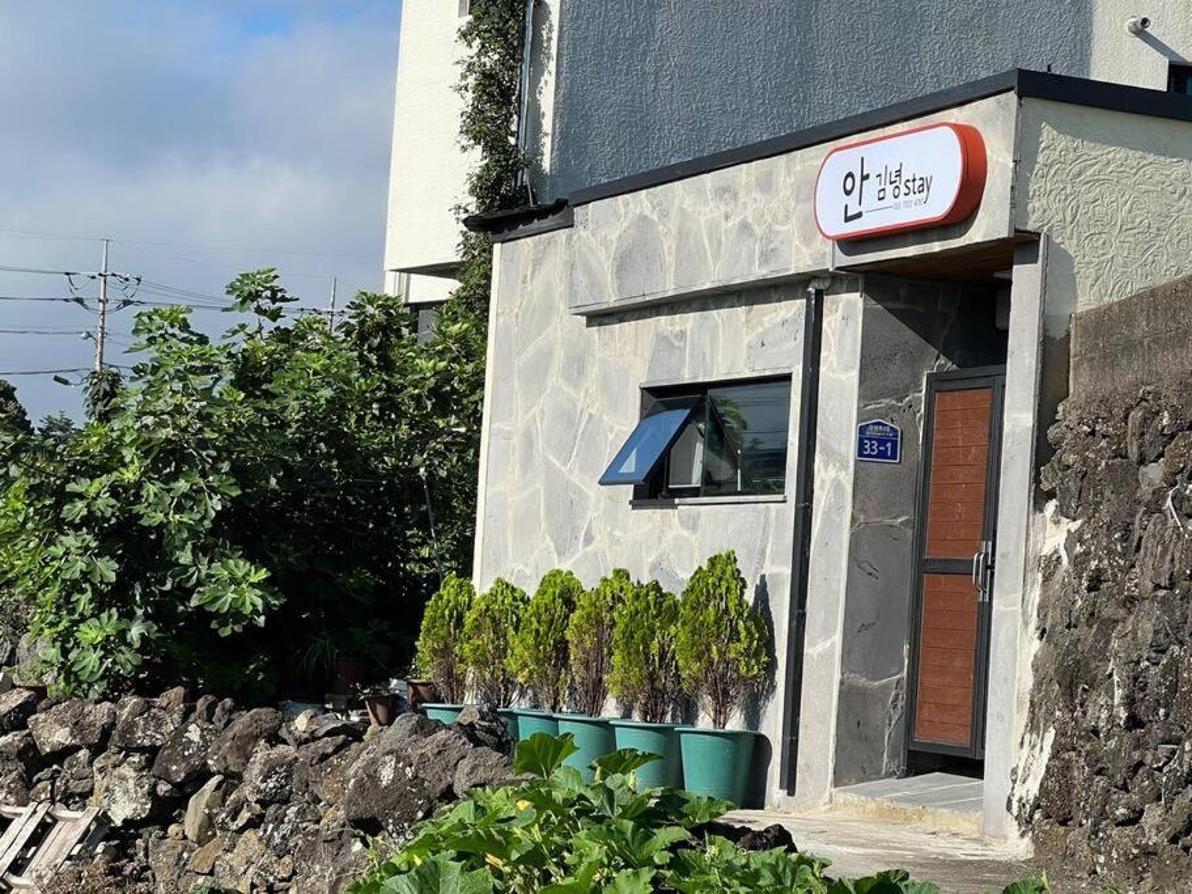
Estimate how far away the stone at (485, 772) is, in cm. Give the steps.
Edge pixels: (454, 773), (510, 772)
Actual size ≈ 27.0 cm
Apparent size = √((510 - 454)² + (773 - 772)²) = 56 px
Focal length ≈ 1840 px
Depth = focal length × actual size / apparent size = 1840 × 27.0 / 56 = 887.1 cm
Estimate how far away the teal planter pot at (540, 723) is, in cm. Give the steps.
Edge pixels: (517, 725), (558, 725)
Actual size ≈ 29.0 cm
Apparent size = 558 - 517 = 41 px
Depth = focal length × actual size / apparent size = 1840 × 29.0 / 41 = 1301.5 cm
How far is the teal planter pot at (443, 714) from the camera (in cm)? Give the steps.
Edge pixels: (422, 707), (463, 710)
Actual size ≈ 30.2 cm
Apparent size = √((463 - 422)² + (710 - 707)²) = 41 px
Depth = focal length × actual size / apparent size = 1840 × 30.2 / 41 = 1355.3 cm
